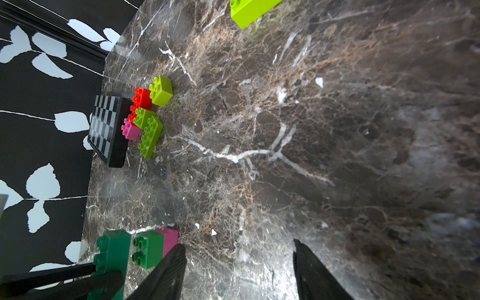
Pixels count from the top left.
Does moving the pink block at [130, 129] to the image centre require increasing its x-coordinate?
a. no
b. yes
=> b.
Which side, right or left, should the arm veer to avoid clipping the green toy block at [160, 89]?
a. left
b. right
=> b.
Suppose the green toy block at [160, 89] moved straight down the image without any sideways drift. Would it end up in the left half of the frame?
a. yes
b. no
=> a.
